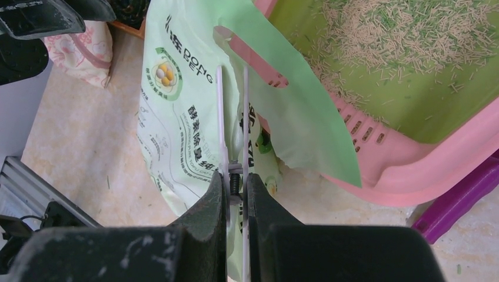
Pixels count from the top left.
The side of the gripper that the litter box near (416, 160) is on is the right.
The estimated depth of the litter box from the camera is 8.6 inches.
